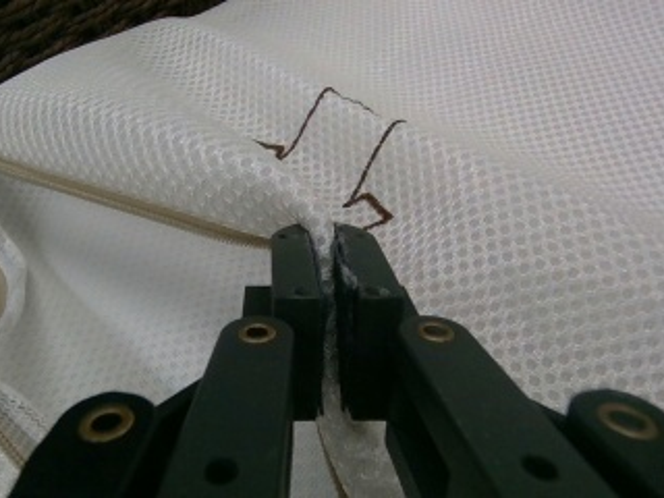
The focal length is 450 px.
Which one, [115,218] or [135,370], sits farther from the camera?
[115,218]

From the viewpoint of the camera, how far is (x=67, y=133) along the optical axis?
13.5 cm

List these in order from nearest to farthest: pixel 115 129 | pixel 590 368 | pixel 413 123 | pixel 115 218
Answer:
pixel 590 368
pixel 115 129
pixel 115 218
pixel 413 123

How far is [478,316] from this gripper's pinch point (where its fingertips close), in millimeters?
41

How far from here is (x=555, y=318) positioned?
11.4 cm

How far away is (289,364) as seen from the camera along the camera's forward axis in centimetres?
6.5

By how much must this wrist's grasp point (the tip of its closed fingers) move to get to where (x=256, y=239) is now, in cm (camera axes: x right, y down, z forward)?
(-2.0, -0.9, 1.2)

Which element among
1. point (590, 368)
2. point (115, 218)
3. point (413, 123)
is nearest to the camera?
point (590, 368)

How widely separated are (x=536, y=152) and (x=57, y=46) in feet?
0.703

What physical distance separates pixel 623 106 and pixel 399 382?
0.172m

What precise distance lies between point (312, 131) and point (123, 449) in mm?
144

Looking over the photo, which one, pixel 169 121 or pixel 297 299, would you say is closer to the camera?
pixel 297 299

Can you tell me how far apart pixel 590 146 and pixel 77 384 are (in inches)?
7.82

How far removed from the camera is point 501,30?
22.2 cm

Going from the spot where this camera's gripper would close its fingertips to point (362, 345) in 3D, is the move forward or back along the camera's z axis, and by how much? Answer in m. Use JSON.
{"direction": "back", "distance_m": 0.033}

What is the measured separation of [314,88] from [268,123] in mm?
23

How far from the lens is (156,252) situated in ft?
0.493

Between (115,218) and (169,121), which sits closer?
(169,121)

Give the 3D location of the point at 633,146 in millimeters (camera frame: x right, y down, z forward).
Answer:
(113, -39, 179)

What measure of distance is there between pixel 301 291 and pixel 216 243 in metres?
0.072

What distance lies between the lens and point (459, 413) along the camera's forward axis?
2.27 inches

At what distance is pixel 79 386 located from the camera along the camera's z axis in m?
0.127

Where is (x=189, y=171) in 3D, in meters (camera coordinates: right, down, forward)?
(-0.039, -0.021, 0.120)

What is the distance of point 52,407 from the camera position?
12.1 cm

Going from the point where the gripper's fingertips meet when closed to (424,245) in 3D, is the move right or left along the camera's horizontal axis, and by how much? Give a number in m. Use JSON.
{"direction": "right", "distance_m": 0.029}

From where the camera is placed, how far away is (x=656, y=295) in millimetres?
107

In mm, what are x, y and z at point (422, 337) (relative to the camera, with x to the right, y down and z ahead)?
(14, 14, 73)
